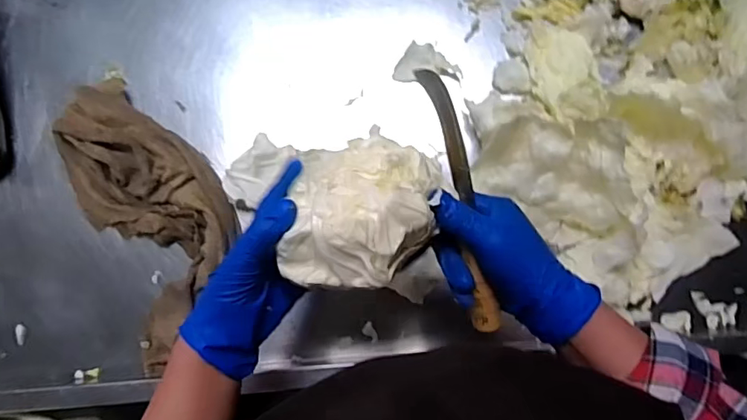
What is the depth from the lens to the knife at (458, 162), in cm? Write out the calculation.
Edges: (430, 69), (490, 333)
Physical size across the line of sight: about 19.8 cm
Size in the image = sqrt((490 - 430)^2 + (333 - 69)^2) = 271 px
Focal length: about 520 px
Distance = focal length * physical size / size in the image = 520 * 19.8 / 271 = 38.0 cm
